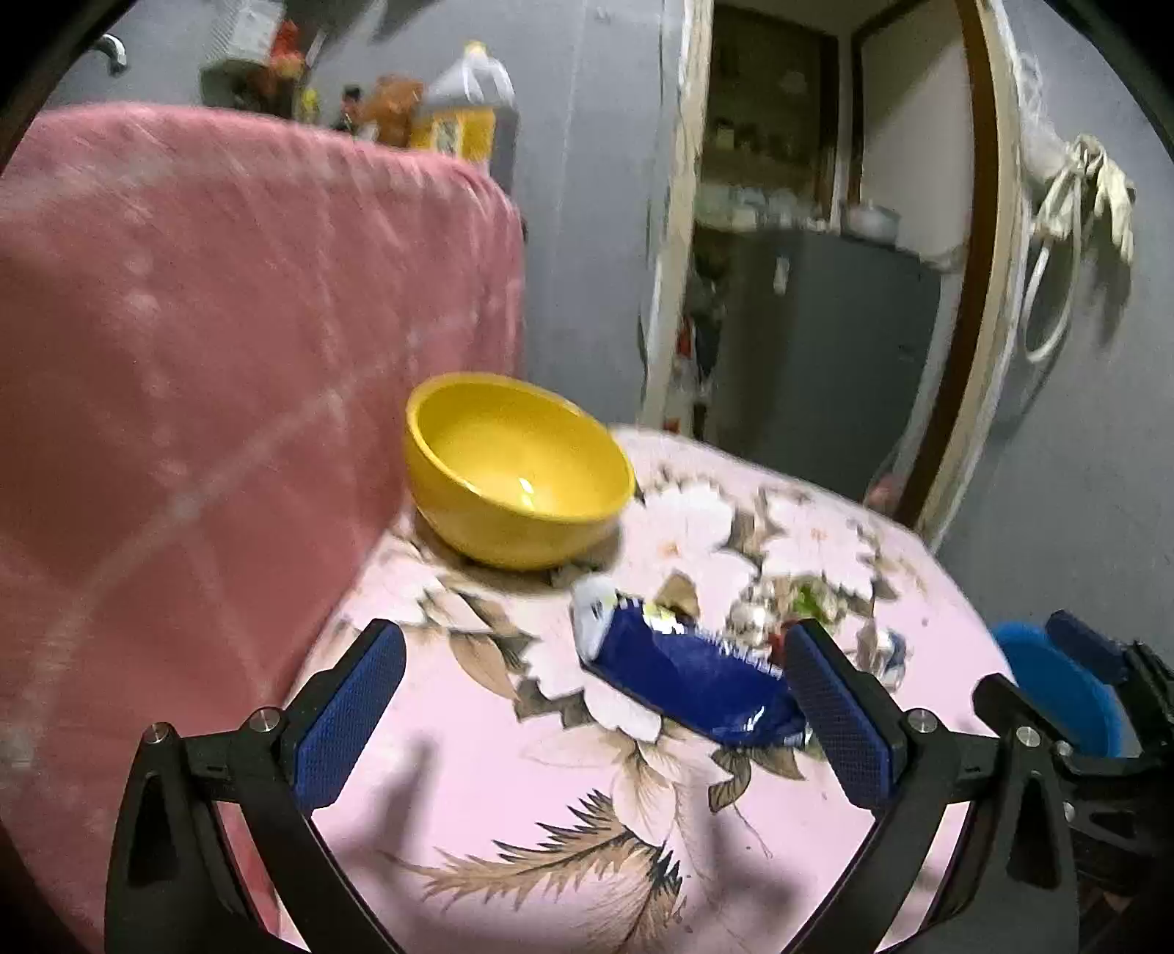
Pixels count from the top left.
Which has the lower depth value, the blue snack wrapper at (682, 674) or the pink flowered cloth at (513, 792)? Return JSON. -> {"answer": "pink flowered cloth"}
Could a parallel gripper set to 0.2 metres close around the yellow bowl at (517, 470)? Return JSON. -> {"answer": true}
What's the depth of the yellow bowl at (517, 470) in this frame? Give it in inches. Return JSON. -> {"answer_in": 12.5}
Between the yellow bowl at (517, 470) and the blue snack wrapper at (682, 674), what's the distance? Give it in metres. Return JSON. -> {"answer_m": 0.186}
